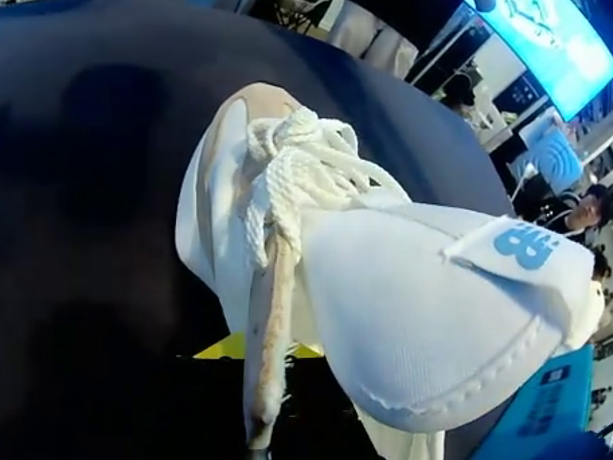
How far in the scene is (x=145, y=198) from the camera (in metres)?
0.155

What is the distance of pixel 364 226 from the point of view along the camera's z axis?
87 millimetres

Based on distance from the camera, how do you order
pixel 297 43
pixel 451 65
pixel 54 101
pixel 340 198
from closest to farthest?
pixel 340 198, pixel 54 101, pixel 297 43, pixel 451 65

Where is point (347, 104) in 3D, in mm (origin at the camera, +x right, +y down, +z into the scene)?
(57, -159, 338)

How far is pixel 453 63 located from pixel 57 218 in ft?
10.629

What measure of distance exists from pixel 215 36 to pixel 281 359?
347 millimetres

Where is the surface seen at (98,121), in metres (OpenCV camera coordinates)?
(-0.147, -0.079, 0.154)

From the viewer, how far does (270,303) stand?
0.077 metres

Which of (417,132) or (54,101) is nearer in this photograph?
(54,101)

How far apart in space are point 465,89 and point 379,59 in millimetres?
2840

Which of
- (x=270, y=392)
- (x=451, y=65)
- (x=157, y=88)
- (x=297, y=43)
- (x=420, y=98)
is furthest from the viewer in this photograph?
(x=451, y=65)

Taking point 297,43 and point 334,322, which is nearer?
point 334,322

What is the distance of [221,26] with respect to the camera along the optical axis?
28.8cm

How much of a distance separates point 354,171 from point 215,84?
197 mm

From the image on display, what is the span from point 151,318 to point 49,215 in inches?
3.46

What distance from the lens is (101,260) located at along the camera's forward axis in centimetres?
12.6

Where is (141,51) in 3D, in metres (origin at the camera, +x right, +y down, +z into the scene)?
(-0.154, -0.176, 0.203)

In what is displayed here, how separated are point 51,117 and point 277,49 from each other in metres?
0.291

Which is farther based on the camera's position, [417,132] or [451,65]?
[451,65]

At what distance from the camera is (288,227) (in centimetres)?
8.6

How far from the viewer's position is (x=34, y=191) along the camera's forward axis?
0.112 meters

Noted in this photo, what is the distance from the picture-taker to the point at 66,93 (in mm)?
145

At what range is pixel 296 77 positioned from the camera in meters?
0.307
